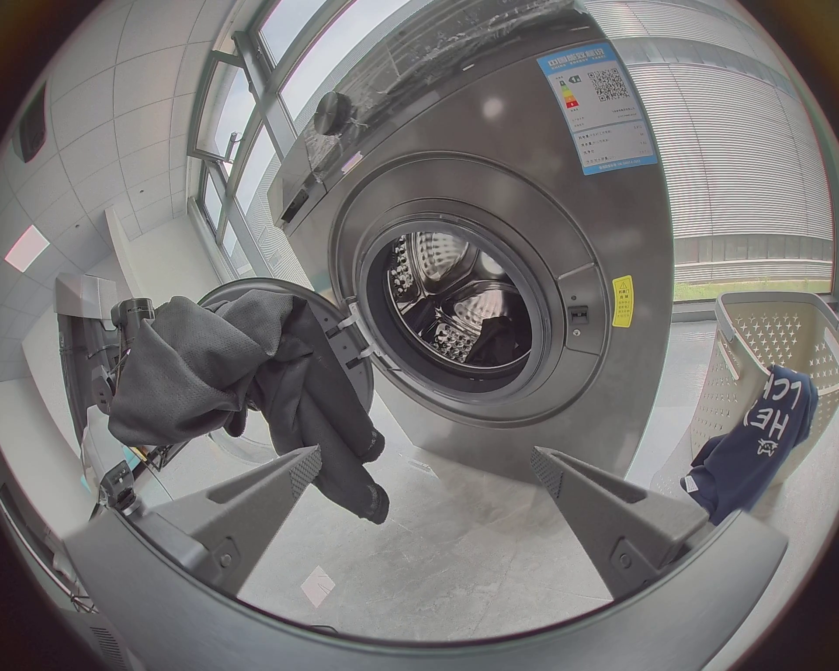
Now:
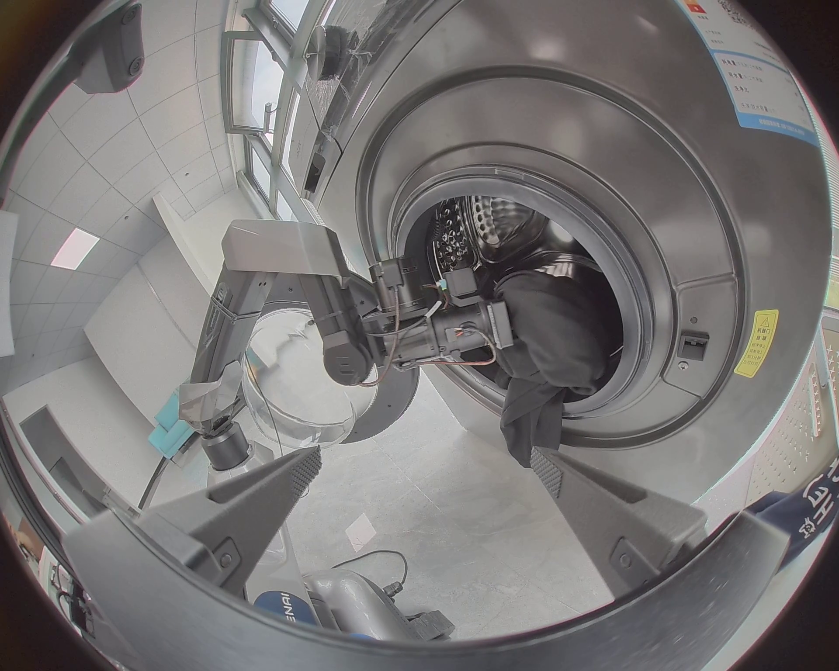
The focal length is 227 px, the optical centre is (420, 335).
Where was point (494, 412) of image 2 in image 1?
[444, 417]
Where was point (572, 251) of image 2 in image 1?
[498, 280]
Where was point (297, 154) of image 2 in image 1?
[280, 188]
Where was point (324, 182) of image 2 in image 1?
[302, 215]
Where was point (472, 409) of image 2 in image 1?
[423, 420]
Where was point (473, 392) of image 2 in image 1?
[424, 400]
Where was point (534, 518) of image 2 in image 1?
[496, 516]
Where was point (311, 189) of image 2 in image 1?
[287, 219]
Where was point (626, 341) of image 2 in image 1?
[533, 322]
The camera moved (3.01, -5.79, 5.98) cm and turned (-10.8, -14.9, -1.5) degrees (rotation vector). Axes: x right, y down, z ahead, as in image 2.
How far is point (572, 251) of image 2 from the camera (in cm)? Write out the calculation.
Match in image 1: (498, 280)
Lens distortion: too large to triangulate
Estimated depth ~ 38.5 cm
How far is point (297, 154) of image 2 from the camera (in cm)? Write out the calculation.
Match in image 1: (280, 188)
Lens distortion: too large to triangulate
Estimated depth ~ 26.7 cm
